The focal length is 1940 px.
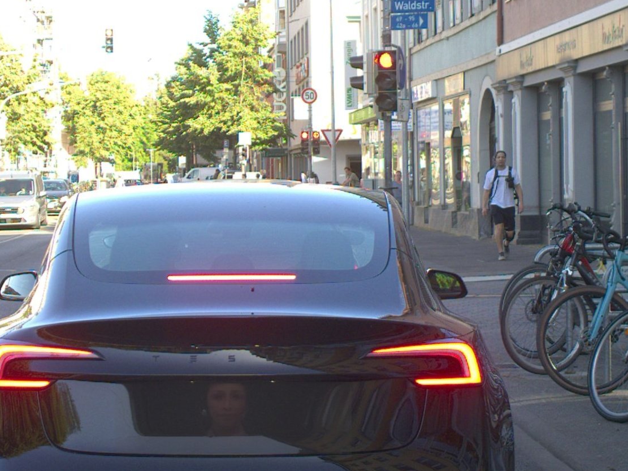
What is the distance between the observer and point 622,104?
31647 millimetres

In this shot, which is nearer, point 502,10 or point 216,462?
point 216,462

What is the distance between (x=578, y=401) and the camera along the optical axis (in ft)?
41.0

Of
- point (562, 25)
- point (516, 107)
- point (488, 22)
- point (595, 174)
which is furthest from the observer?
point (488, 22)

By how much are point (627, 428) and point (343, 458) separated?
5823mm

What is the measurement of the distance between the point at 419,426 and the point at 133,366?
0.87m

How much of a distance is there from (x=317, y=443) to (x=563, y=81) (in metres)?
30.1

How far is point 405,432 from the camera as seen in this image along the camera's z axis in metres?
5.78

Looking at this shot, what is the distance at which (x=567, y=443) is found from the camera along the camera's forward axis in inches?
424

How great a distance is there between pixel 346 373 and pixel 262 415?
28 centimetres

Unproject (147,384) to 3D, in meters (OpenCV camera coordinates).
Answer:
(-0.49, 0.44, 5.74)

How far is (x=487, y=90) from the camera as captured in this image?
145 ft

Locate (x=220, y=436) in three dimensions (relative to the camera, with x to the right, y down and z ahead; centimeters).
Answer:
(-28, 59, 571)

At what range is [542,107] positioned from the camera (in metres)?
37.4

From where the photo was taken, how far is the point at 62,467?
574cm

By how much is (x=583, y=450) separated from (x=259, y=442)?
500 centimetres

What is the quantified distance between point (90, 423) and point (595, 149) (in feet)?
89.7

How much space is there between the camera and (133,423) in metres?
5.75

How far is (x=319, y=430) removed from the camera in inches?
228

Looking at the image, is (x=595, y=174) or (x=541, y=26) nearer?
(x=595, y=174)

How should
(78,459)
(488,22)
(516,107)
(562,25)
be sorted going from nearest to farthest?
(78,459), (562,25), (516,107), (488,22)

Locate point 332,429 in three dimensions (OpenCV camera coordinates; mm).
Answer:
(53, 570, 5760)

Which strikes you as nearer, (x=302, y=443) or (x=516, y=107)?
(x=302, y=443)
